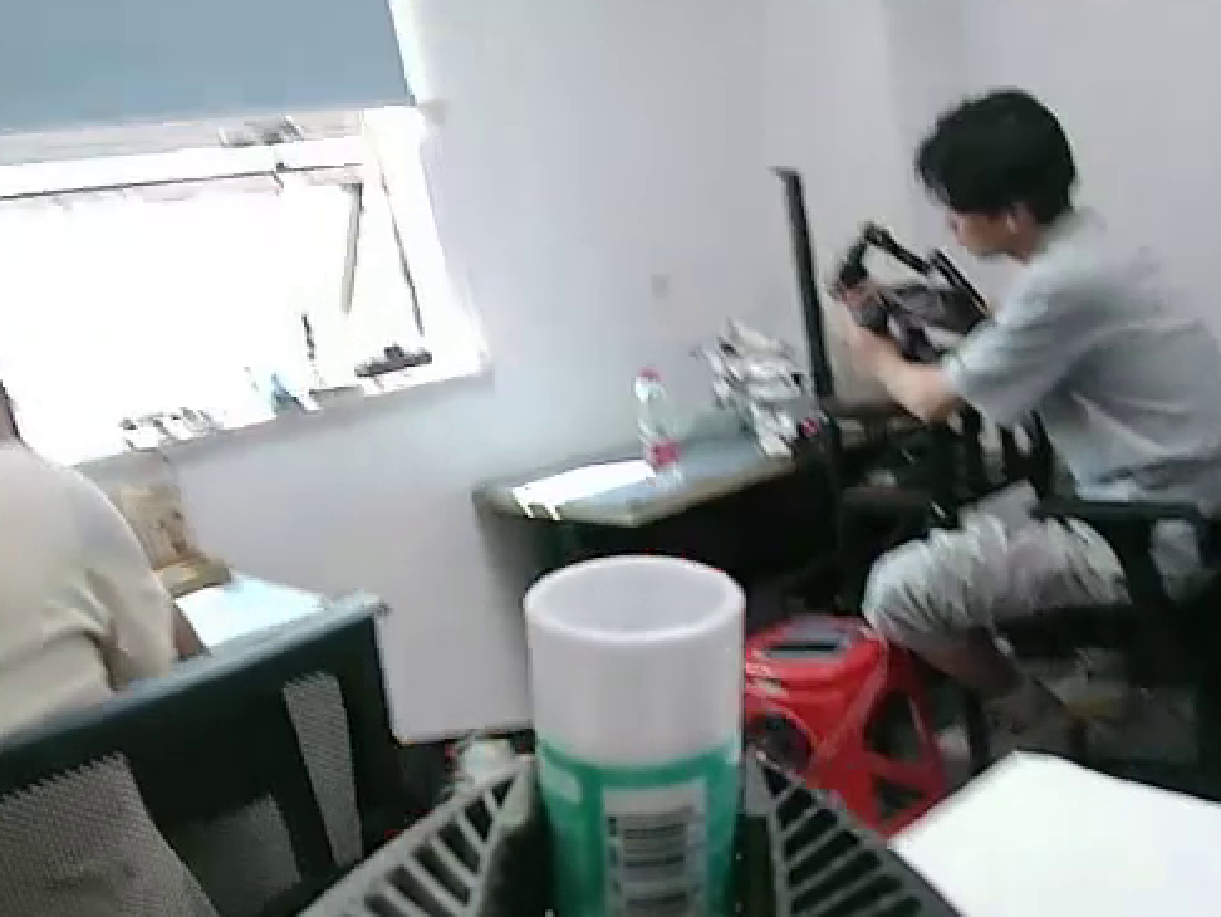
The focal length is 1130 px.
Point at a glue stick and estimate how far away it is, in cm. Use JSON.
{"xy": [639, 845], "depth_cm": 11.3}
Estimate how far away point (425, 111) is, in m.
2.481
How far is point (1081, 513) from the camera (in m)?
1.893
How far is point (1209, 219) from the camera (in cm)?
248.3
